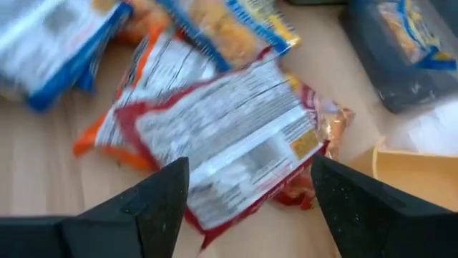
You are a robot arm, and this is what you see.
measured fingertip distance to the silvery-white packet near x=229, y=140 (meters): 0.047
